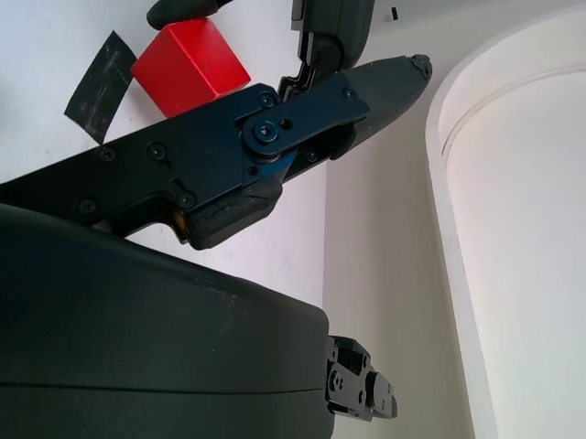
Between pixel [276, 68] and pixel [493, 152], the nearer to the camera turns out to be pixel [276, 68].
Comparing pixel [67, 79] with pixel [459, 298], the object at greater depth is pixel [459, 298].
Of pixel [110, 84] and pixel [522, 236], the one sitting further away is pixel [522, 236].
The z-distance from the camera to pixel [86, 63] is 0.239 m.
